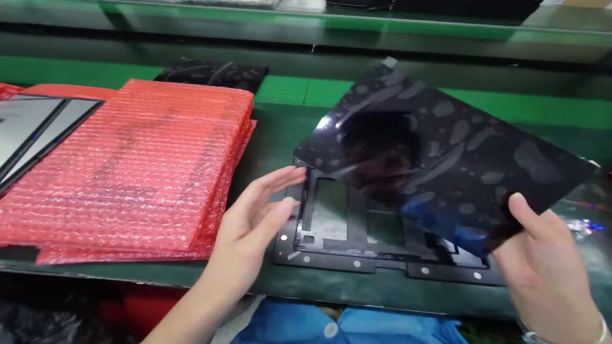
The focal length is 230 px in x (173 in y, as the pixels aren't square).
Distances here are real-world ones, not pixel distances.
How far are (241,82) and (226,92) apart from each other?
0.18 m

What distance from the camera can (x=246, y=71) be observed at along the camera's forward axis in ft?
1.67

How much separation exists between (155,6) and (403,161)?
3.810ft

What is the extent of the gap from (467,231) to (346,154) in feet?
0.51

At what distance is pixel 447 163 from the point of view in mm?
228

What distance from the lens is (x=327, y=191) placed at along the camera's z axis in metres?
0.36

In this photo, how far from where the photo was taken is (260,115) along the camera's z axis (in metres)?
0.42

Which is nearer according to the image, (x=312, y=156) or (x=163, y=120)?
(x=312, y=156)

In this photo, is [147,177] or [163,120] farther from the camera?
[163,120]

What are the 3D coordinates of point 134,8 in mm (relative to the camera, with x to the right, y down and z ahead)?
(-663, -826, 779)

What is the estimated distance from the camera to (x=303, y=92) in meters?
0.49

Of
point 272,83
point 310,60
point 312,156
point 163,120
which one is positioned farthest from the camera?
point 310,60

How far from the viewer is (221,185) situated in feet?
0.96

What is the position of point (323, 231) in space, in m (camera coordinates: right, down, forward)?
(0.024, 0.103, 0.336)

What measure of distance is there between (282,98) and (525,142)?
0.39 m

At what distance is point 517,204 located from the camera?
22.2 cm

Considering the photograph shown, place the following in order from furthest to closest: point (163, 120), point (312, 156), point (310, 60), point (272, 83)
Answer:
point (310, 60) → point (272, 83) → point (163, 120) → point (312, 156)

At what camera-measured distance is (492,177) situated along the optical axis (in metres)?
0.23

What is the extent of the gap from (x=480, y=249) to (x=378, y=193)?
0.12 m

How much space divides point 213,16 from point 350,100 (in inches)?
35.73

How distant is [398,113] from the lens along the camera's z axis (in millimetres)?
219

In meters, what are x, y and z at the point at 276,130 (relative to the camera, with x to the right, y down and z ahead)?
(-0.053, -0.100, 0.409)
